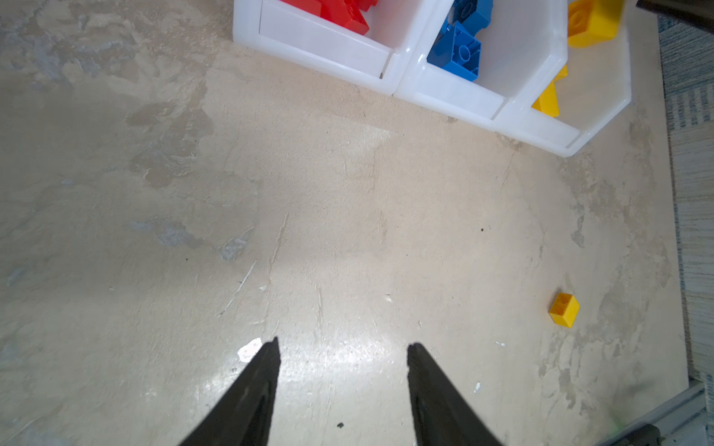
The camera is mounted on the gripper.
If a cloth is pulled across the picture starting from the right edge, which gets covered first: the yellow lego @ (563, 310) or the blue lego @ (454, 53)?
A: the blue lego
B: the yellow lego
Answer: B
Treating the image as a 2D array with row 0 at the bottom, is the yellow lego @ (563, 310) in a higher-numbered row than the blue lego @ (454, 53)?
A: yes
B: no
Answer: B
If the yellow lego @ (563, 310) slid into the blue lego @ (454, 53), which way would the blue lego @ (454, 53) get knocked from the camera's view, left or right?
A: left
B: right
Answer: A
